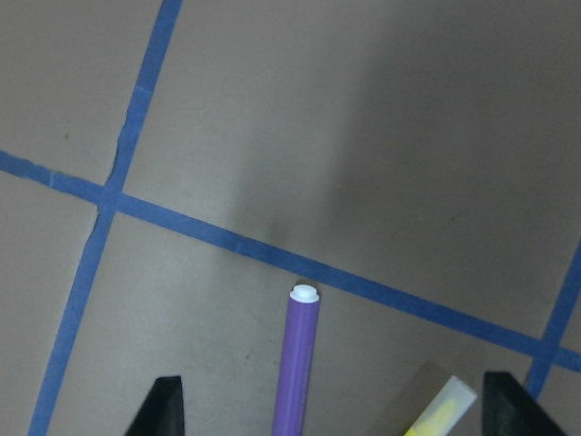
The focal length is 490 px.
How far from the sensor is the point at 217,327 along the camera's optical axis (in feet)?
0.86

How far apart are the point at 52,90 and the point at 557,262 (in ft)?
0.90

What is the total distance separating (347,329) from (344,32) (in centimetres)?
15.3

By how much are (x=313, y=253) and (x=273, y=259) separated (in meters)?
0.02

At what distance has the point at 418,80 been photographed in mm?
245

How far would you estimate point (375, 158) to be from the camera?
0.821 ft

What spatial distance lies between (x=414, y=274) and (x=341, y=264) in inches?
1.51

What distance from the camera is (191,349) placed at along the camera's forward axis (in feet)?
0.87

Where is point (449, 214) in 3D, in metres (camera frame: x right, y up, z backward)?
(0.082, 0.002, -0.252)

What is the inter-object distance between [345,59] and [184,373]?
0.606 ft

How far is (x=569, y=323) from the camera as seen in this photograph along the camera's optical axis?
258 mm

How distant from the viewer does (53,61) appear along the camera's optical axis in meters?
0.25

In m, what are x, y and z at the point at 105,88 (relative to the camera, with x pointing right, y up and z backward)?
(-0.094, 0.066, -0.250)

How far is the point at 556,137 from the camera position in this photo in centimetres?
24.7

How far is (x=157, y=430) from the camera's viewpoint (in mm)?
119

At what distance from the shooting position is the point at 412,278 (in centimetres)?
25.7

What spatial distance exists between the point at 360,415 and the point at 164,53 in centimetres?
21.6

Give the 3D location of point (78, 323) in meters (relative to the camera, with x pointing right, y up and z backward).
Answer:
(-0.113, -0.056, -0.264)
